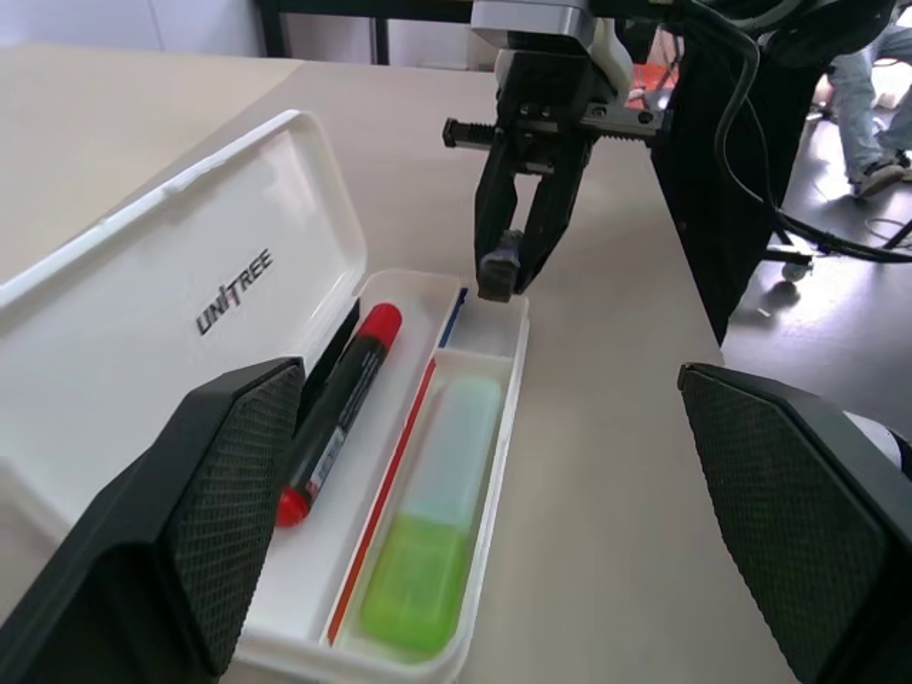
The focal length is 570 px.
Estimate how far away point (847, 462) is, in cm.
6.2
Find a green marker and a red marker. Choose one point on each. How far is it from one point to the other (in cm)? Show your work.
Green marker: at (413, 599), depth ~ 17.2 cm
Red marker: at (321, 435), depth ~ 21.2 cm
Gap across the image ~ 5.8 cm
Depth gap = 21.2 - 17.2 = 4.0 cm
Distance = sqrt(gap across the image**2 + depth gap**2) = sqrt(5.8**2 + 4.0**2) = 7.0 cm
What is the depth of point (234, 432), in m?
0.073
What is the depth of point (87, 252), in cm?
14.5
